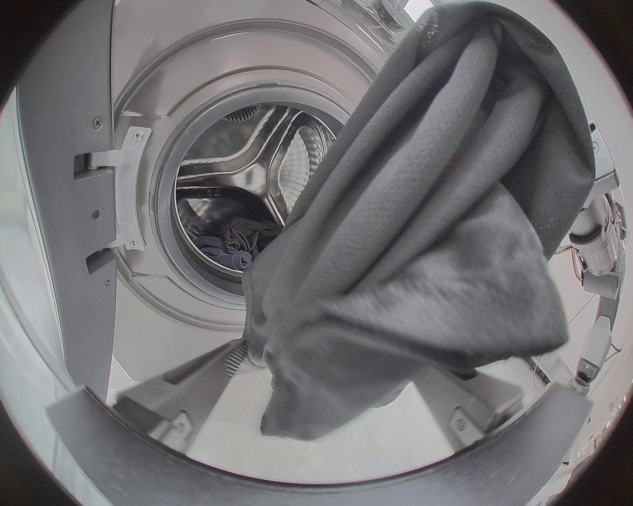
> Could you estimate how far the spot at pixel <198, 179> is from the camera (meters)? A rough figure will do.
0.36
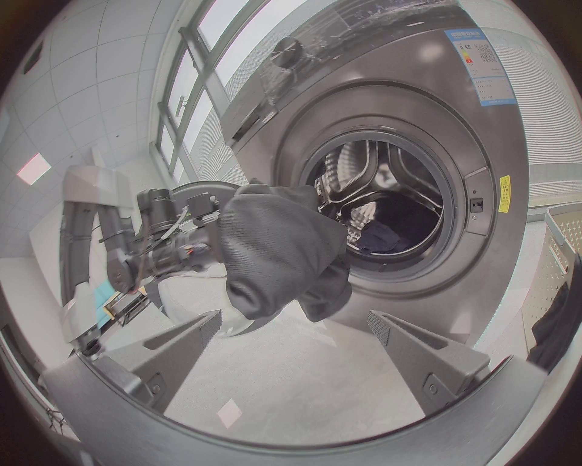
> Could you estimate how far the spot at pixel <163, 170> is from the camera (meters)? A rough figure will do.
2.89
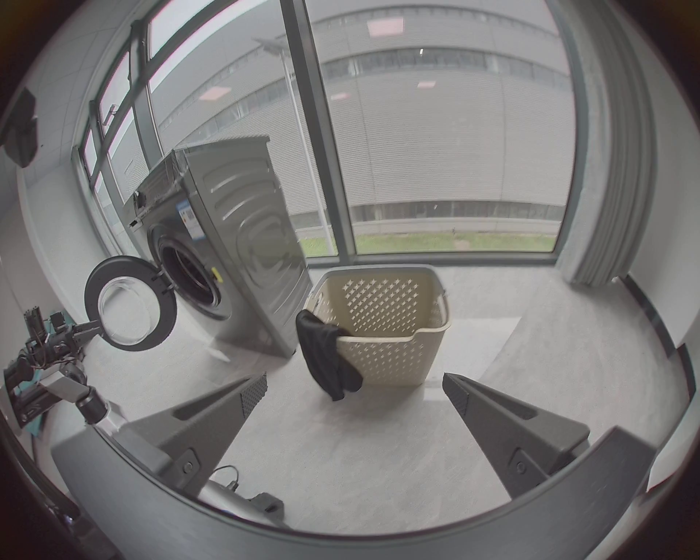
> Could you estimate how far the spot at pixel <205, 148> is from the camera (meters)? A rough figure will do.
0.35
